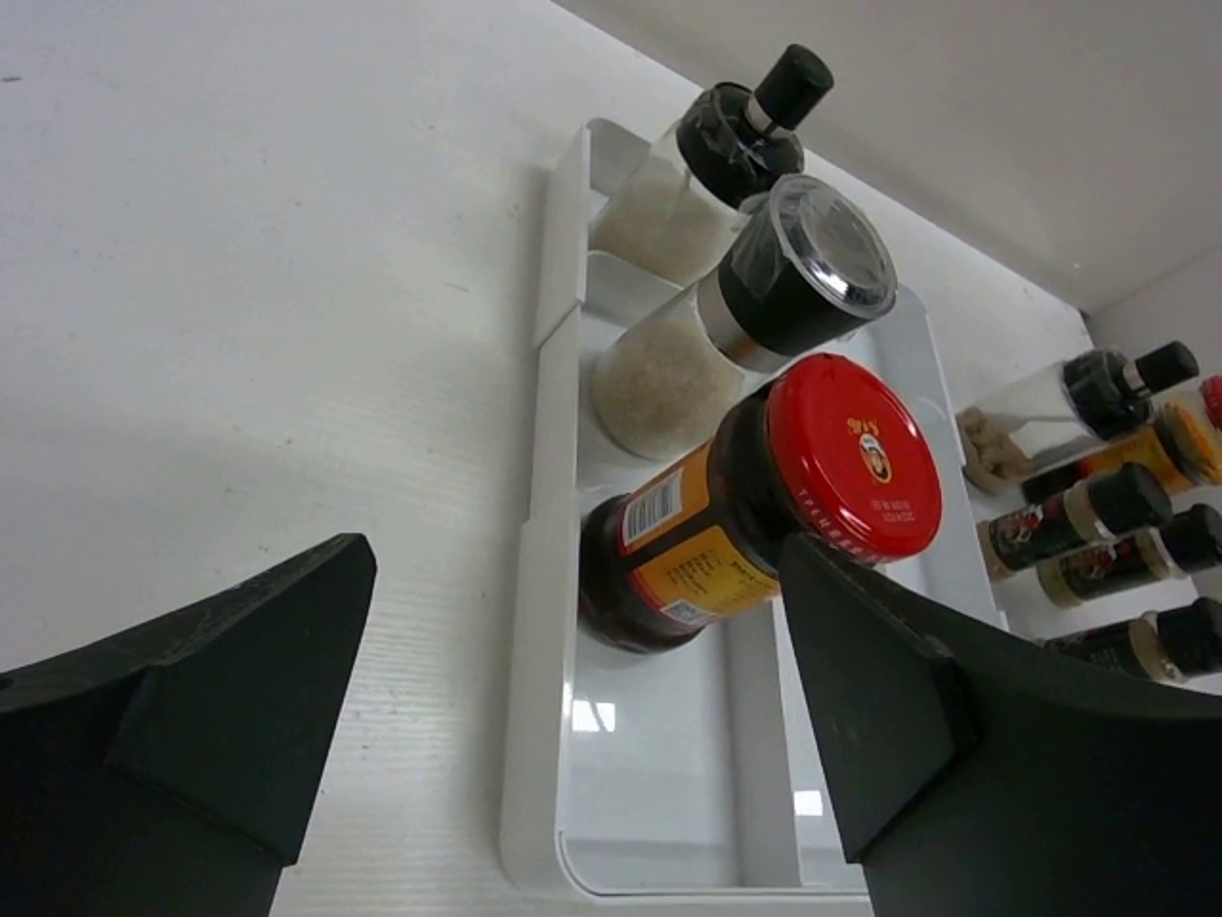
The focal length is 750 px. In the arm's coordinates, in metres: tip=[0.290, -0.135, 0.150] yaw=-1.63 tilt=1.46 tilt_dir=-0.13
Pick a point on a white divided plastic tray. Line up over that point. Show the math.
White divided plastic tray: pixel (663, 774)
Going straight down, the gripper lands at: (363, 701)
Offset right in the image ~ 0.121 m
Offset up in the image ~ -0.013 m
Image right, in the arm's axes = (cos(yaw), sin(yaw)) = (cos(-1.63), sin(-1.63)) = (-0.059, -0.998)
Image up, in the arm's axes = (-sin(yaw), cos(yaw)) = (0.998, -0.059)
Move = offset right * image right + offset up * image up = 0.121 * (-0.059, -0.998) + (-0.013) * (0.998, -0.059) = (-0.020, -0.120) m
Target = tip + move = (0.290, -0.135) + (-0.020, -0.120) = (0.270, -0.255) m
Distance to move = sqrt((-0.020)**2 + (-0.120)**2) = 0.122 m
Lined up to begin with (within 0.02 m)? 0.122 >= 0.02, so no
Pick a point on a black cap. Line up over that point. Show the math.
Black cap: pixel (1131, 501)
Going straight down, the gripper lands at: (363, 701)
Offset right in the image ~ 0.373 m
Offset up in the image ~ 0.135 m
Image right, in the arm's axes = (cos(yaw), sin(yaw)) = (cos(-1.63), sin(-1.63)) = (-0.059, -0.998)
Image up, in the arm's axes = (-sin(yaw), cos(yaw)) = (0.998, -0.059)
Move = offset right * image right + offset up * image up = 0.373 * (-0.059, -0.998) + 0.135 * (0.998, -0.059) = (0.113, -0.380) m
Target = tip + move = (0.290, -0.135) + (0.113, -0.380) = (0.403, -0.515) m
Distance to move = sqrt(0.113**2 + (-0.380)**2) = 0.396 m
Lined up to begin with (within 0.02 m)? 0.396 >= 0.02, so no
